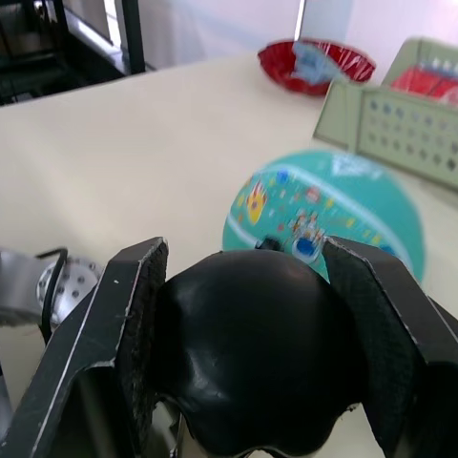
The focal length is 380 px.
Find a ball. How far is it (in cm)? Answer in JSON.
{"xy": [313, 195], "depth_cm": 28.4}
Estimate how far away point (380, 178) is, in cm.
29.2
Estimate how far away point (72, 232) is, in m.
0.46
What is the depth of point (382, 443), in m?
0.07
